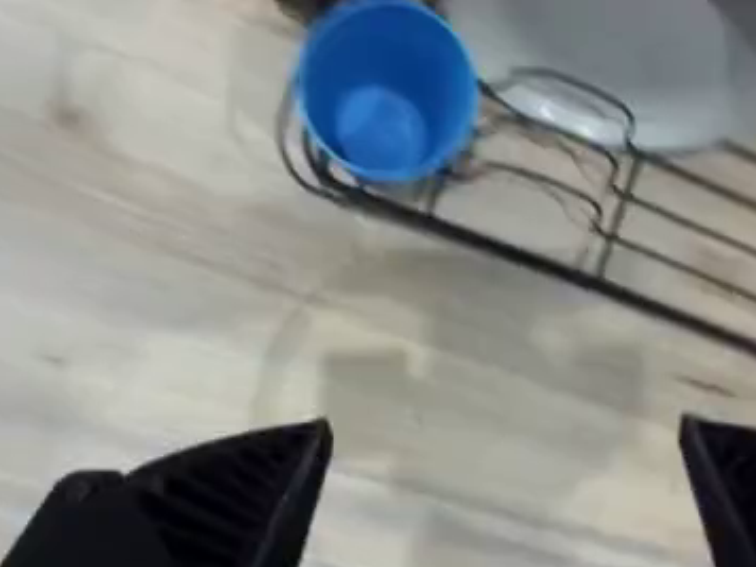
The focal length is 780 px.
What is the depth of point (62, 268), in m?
0.424
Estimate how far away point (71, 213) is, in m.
0.422
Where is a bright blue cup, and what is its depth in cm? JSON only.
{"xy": [385, 64], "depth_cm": 39.5}
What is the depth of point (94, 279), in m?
0.428
